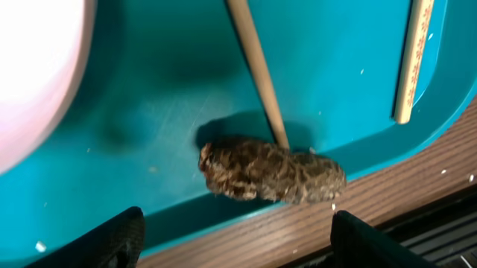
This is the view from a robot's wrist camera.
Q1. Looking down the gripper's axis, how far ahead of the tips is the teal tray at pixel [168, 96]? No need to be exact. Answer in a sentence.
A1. Looking down the gripper's axis, the fingertips are behind the teal tray at pixel [168, 96] by 0.03 m.

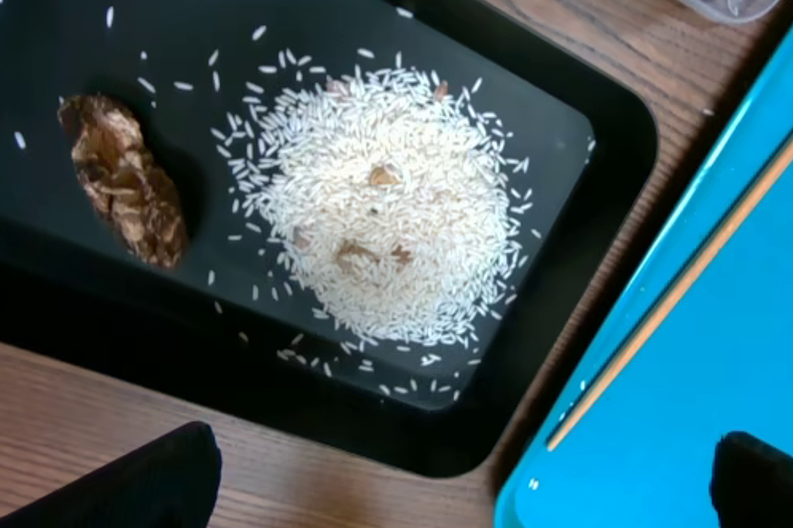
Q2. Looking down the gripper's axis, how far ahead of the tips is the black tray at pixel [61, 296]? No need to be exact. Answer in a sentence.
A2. Looking down the gripper's axis, the fingertips are behind the black tray at pixel [61, 296] by 0.12 m.

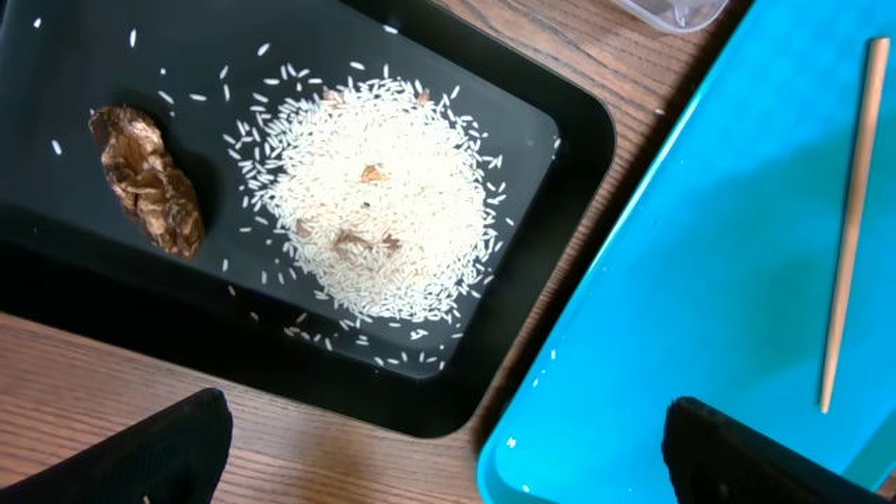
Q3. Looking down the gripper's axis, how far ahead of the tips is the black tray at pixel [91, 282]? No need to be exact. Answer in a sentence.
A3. Looking down the gripper's axis, the fingertips are behind the black tray at pixel [91, 282] by 0.12 m.

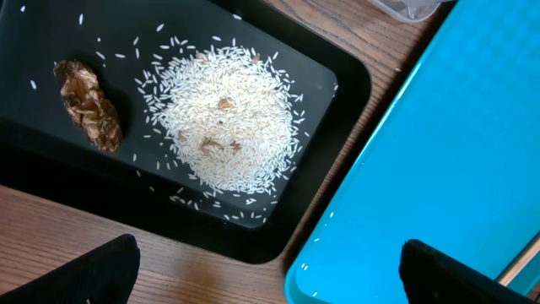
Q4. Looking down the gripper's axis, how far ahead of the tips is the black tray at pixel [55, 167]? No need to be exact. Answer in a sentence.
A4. Looking down the gripper's axis, the fingertips are behind the black tray at pixel [55, 167] by 0.12 m.

